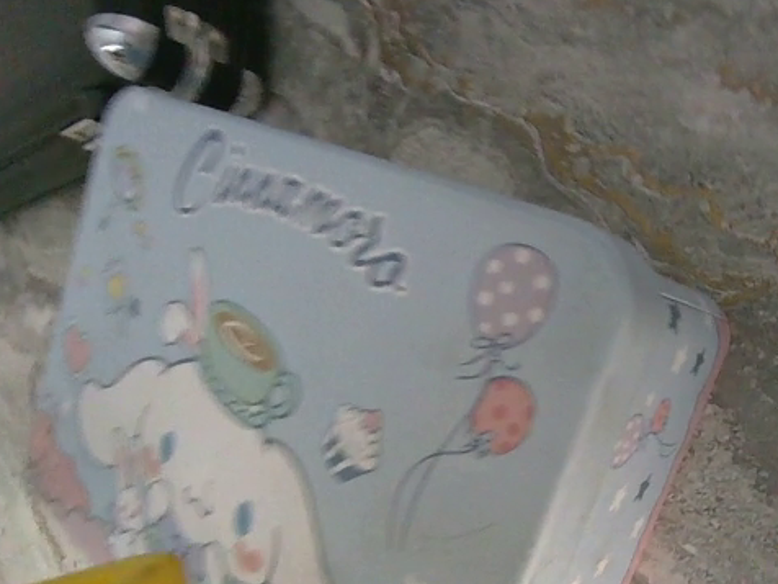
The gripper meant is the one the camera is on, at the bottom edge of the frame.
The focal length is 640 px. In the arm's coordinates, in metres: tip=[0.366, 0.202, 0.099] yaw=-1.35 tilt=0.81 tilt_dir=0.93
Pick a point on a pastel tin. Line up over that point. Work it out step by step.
Pastel tin: pixel (397, 399)
Spot straight below the gripper: (523, 568)
Gap right in the picture ≈ -0.023 m
Gap up in the picture ≈ 0.028 m
Picture right, in the arm's axes = (cos(yaw), sin(yaw)) = (cos(-1.35), sin(-1.35)) = (0.219, -0.976)
Picture up, in the arm's axes = (-sin(yaw), cos(yaw)) = (0.976, 0.219)
Move = gap right × picture right + gap up × picture up = -0.023 × (0.219, -0.976) + 0.028 × (0.976, 0.219) = (0.022, 0.029) m
Goal = tip + move = (0.366, 0.202) + (0.022, 0.029) = (0.388, 0.231) m
Distance to move = √(0.022² + 0.029²) = 0.036 m
Lined up already (within 0.02 m)? 0.036 ≥ 0.02, so no
